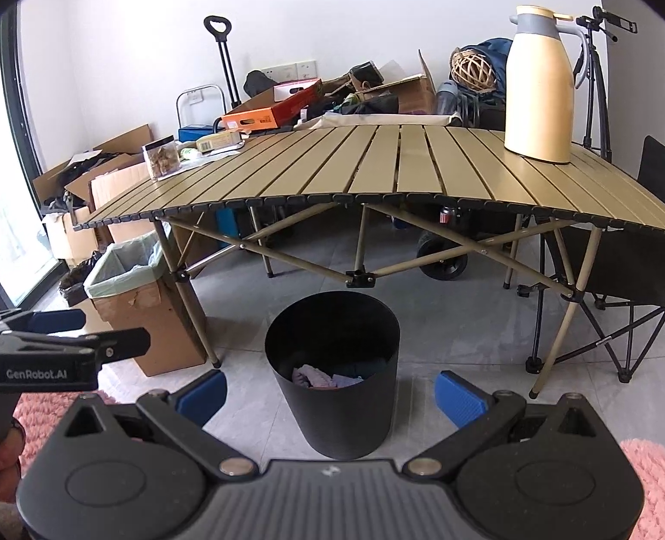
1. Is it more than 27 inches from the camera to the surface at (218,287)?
Yes
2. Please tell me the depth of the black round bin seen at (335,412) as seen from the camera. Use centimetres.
45.1 centimetres
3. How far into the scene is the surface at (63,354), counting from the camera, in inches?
4.1 inches
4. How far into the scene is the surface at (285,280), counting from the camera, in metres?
1.140 metres
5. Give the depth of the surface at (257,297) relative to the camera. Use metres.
1.075 metres
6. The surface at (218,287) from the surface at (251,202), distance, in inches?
32.3 inches
